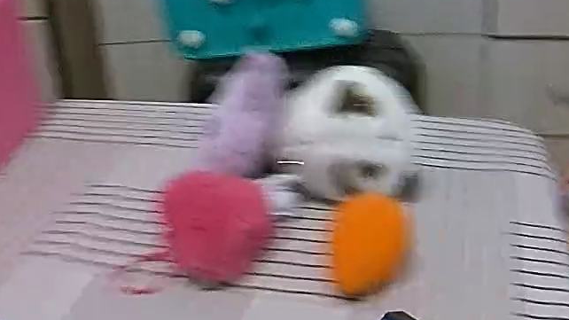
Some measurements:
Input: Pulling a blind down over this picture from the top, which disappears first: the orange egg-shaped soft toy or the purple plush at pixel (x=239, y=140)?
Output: The purple plush.
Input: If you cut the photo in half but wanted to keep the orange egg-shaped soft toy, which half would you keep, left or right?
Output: Right.
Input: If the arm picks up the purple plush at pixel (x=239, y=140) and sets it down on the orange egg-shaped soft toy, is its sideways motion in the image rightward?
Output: Yes.
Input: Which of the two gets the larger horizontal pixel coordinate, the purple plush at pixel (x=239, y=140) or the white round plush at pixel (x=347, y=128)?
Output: The white round plush.
